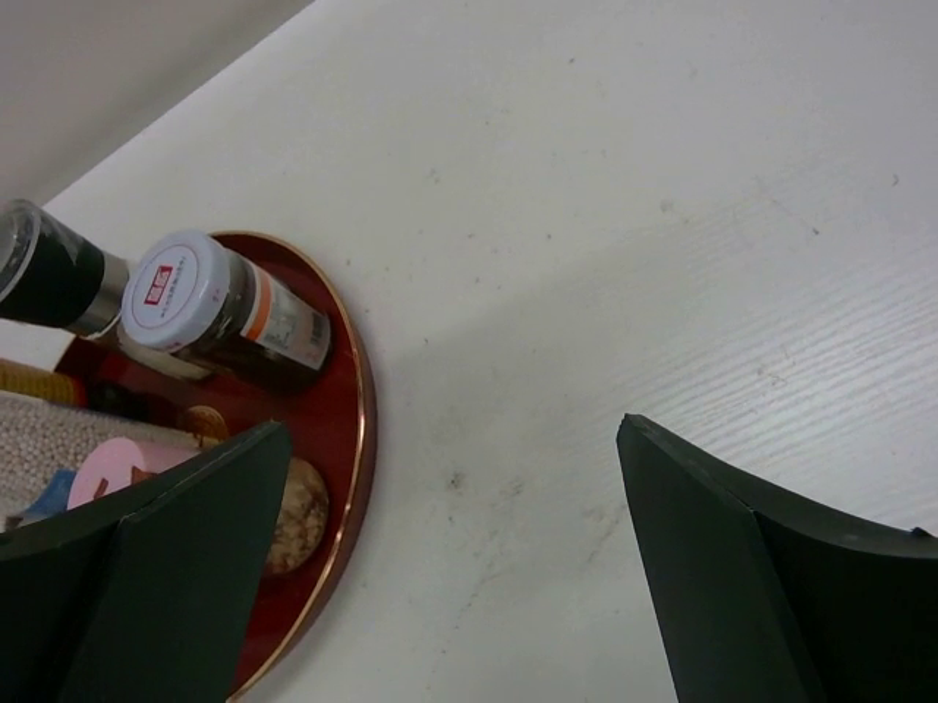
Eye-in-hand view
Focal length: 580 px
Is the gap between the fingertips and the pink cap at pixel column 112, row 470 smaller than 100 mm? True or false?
false
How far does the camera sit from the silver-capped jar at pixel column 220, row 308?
270 mm
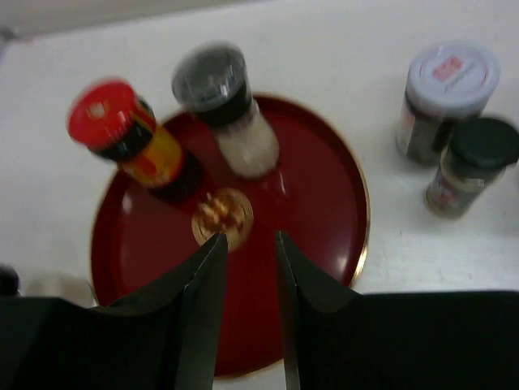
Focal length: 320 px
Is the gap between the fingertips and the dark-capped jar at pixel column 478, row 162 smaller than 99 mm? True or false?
false
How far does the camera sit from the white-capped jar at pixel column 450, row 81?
234 mm
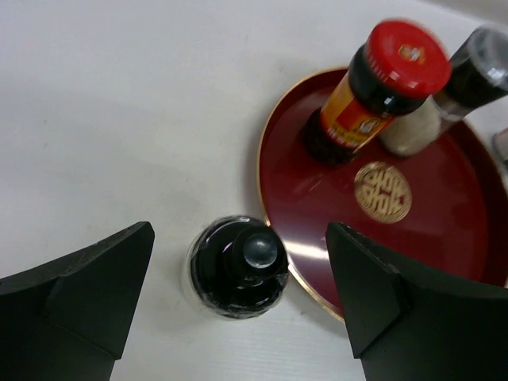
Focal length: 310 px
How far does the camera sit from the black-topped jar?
144 mm
